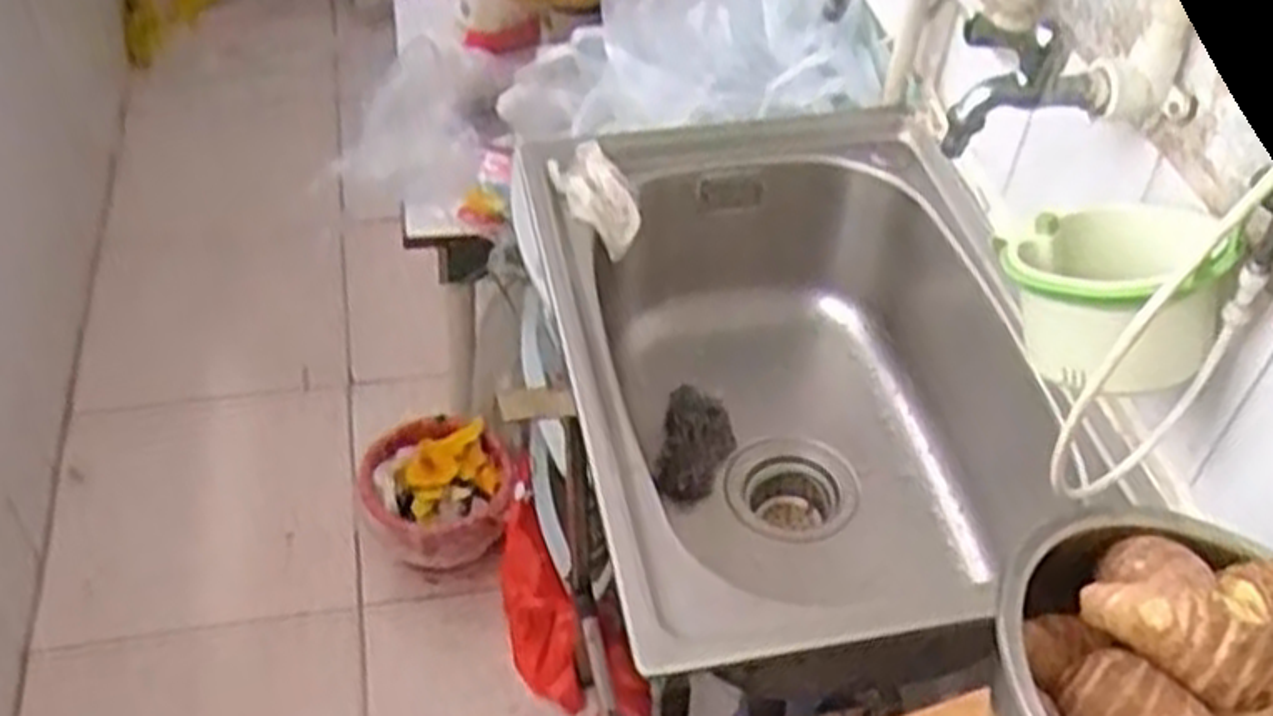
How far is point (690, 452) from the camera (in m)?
1.023
